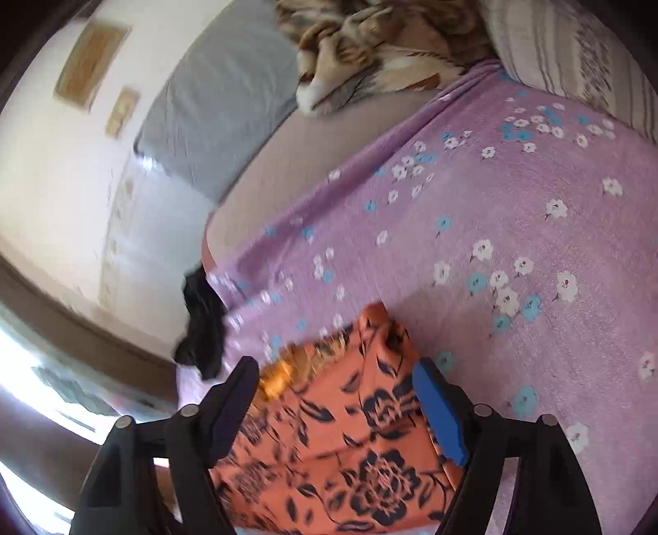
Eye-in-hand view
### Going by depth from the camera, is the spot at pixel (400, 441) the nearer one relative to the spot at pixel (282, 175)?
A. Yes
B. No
A. Yes

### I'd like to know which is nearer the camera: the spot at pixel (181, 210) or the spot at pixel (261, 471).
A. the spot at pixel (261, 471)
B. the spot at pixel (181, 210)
A. the spot at pixel (261, 471)

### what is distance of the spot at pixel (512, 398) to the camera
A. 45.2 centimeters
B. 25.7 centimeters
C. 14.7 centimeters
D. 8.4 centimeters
C. 14.7 centimeters

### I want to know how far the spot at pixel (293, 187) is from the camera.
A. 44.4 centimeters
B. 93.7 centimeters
A. 44.4 centimeters

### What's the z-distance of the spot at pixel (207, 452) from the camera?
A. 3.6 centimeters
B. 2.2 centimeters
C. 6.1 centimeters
C. 6.1 centimeters

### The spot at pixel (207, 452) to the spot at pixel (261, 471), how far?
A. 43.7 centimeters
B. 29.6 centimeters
B. 29.6 centimeters

